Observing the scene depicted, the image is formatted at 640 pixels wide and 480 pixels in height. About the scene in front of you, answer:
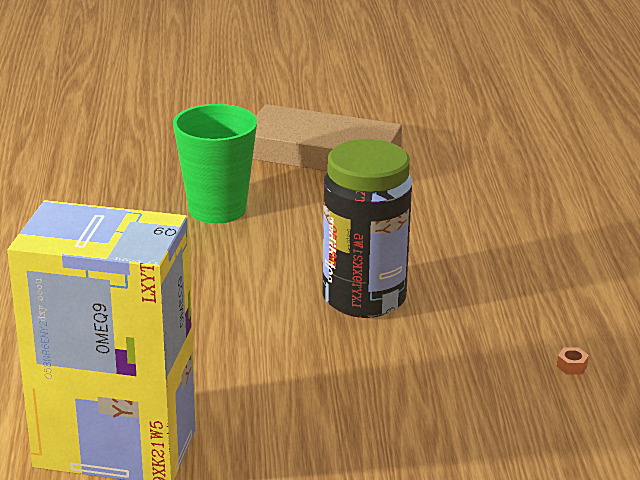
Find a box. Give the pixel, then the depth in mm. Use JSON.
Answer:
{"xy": [312, 135], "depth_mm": 1290}

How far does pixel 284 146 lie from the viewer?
1.283 metres

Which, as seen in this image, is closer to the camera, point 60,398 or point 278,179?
point 60,398

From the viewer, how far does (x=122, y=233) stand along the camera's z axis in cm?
85.6

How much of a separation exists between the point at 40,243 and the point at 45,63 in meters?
0.674

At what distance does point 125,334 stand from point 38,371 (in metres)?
0.068

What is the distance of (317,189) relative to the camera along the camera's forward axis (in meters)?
1.252

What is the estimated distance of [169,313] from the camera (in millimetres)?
858

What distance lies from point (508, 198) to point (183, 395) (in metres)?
0.435

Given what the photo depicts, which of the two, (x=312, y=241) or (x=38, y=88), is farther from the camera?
(x=38, y=88)

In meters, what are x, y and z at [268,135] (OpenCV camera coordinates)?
(-0.046, -0.094, 1.289)

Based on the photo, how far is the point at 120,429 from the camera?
0.892 m

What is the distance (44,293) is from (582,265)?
477 millimetres

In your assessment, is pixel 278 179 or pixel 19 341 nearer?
pixel 19 341

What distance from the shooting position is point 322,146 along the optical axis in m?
1.271

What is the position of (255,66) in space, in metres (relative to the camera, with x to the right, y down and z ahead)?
(-0.067, -0.180, 1.482)

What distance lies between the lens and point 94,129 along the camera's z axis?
1350 millimetres

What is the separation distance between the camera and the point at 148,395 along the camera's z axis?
0.874 metres
